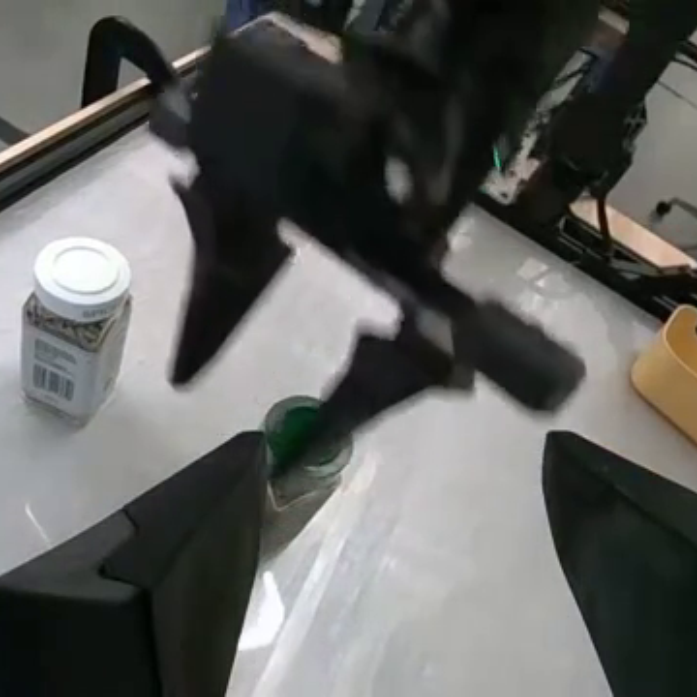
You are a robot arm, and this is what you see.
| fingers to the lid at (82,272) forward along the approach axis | 0.200 m |
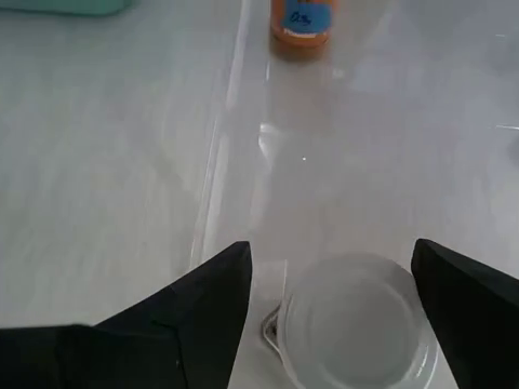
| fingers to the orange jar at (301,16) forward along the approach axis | 0.157 m |
